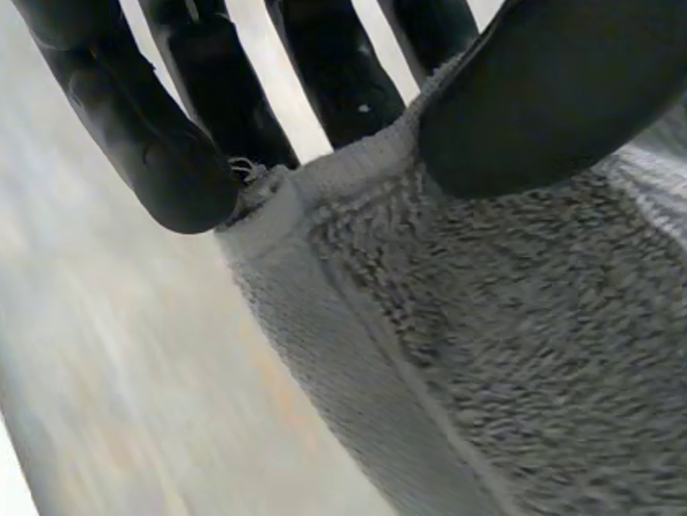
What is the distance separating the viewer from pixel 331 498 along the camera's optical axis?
521 mm

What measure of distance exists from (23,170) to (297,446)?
0.379 meters

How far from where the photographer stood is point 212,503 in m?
0.538

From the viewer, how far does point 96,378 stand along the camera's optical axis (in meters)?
0.578

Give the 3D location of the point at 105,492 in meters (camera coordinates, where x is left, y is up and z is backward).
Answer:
(0.202, -0.199, -0.556)

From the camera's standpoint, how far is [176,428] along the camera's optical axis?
0.556 meters

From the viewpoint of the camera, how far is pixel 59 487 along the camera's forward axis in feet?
1.851

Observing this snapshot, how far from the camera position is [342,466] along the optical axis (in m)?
0.525

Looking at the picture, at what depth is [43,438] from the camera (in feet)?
1.889

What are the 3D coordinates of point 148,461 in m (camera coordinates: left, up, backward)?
(0.165, -0.173, -0.555)

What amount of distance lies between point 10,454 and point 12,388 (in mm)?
58

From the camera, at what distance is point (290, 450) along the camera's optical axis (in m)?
0.535

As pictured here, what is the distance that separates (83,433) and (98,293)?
0.404ft

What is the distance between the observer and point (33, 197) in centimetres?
62.5

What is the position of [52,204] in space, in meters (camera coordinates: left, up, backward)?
(0.277, 0.052, -0.620)

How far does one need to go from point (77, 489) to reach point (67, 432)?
49mm
